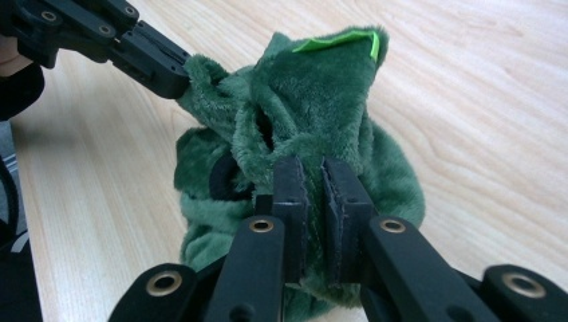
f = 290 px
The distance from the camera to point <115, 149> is 23.4 cm.
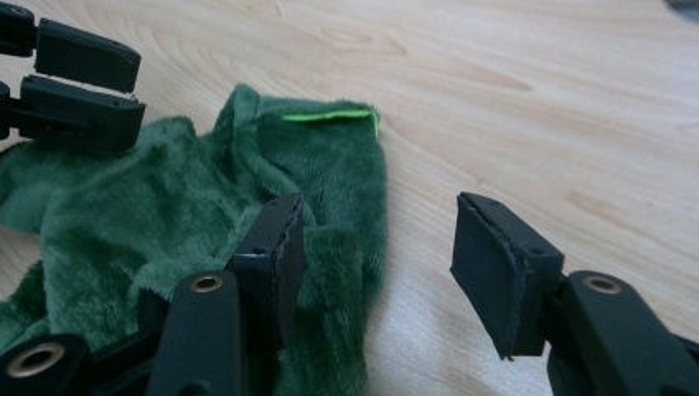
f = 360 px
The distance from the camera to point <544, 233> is 14.2 cm.
